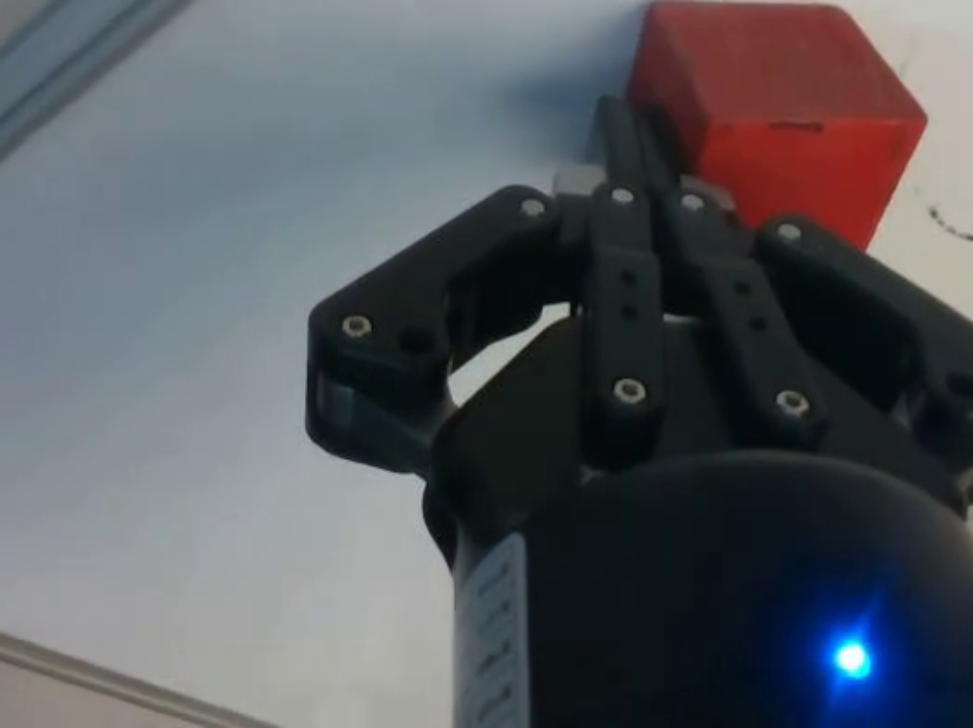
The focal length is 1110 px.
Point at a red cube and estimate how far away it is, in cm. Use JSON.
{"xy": [777, 111], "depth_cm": 23.4}
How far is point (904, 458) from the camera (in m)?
0.14
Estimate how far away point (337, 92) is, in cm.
26.9
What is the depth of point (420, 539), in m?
0.42
